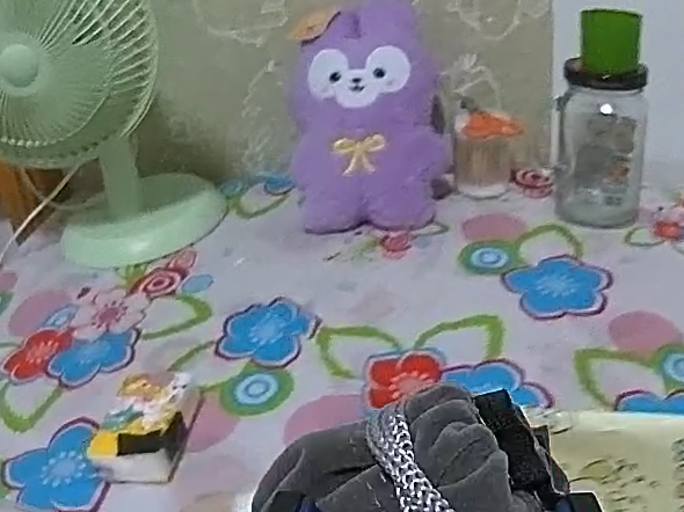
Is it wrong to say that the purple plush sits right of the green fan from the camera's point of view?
No
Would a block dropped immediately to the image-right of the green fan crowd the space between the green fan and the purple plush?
Yes
